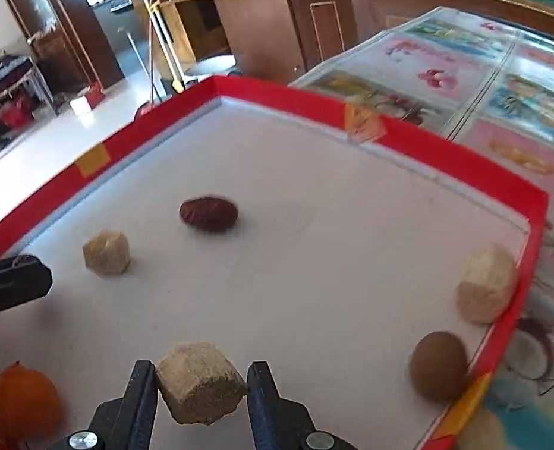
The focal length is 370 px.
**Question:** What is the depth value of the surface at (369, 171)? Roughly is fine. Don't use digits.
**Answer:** twenty-one centimetres

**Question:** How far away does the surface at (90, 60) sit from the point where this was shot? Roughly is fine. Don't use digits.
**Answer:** two hundred eighty-two centimetres

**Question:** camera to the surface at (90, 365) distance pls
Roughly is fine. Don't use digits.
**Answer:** fourteen centimetres

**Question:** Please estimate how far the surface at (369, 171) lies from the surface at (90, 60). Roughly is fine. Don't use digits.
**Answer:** three hundred forty-seven centimetres

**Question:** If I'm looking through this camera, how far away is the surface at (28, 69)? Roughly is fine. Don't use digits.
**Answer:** two hundred sixty-one centimetres

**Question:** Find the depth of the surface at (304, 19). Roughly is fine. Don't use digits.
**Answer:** one hundred twenty-five centimetres

